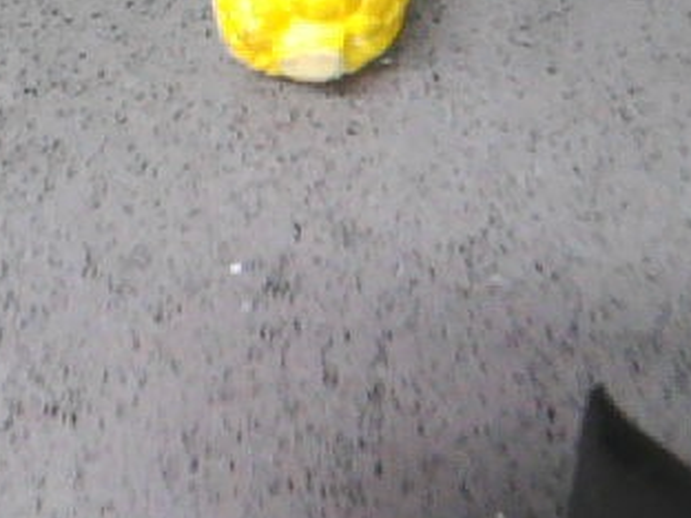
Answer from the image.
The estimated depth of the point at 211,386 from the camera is 0.271 meters.
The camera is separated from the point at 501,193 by 0.287 meters.
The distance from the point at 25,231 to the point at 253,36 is 0.080 meters.
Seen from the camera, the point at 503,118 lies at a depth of 0.293 meters.
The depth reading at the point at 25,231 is 0.281 meters.
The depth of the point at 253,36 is 0.263 meters.
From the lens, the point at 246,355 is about 0.273 meters away.
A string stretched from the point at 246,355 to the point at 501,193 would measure 0.078 meters.
